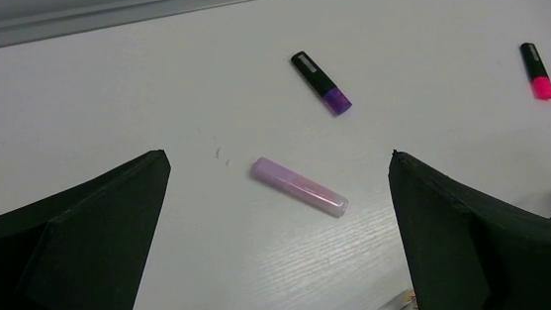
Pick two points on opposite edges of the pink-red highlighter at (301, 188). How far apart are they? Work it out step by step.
True size ≈ 12.1 cm
Opposite edges: (253, 165), (346, 210)
Size in the image = sqrt((346 - 253)^2 + (210 - 165)^2) = 103 px
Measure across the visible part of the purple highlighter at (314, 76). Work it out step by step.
True size ≈ 10.4 cm
Opposite edges: (296, 54), (344, 110)
Size in the image = sqrt((344 - 296)^2 + (110 - 54)^2) = 74 px
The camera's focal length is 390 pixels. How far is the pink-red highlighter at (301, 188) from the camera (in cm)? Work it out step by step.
Depth = focal length * true size / size in the image = 390 * 12.1 / 103 = 45.8 cm
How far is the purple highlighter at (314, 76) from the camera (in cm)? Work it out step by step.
Depth = focal length * true size / size in the image = 390 * 10.4 / 74 = 54.8 cm
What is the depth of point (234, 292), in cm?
40.0
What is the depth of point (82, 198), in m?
0.095
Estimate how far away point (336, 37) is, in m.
0.587
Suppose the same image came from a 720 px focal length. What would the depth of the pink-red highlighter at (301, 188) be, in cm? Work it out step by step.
Depth = focal length * true size / size in the image = 720 * 12.1 / 103 = 84.6 cm
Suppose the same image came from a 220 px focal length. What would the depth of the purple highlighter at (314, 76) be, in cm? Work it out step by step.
Depth = focal length * true size / size in the image = 220 * 10.4 / 74 = 30.9 cm
